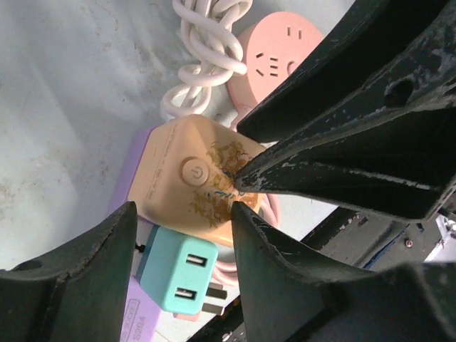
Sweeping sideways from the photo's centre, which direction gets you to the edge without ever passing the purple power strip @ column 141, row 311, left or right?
Right.
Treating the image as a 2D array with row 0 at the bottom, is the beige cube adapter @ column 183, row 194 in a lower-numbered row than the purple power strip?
No.
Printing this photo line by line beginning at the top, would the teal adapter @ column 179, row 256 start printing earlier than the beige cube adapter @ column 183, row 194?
No.
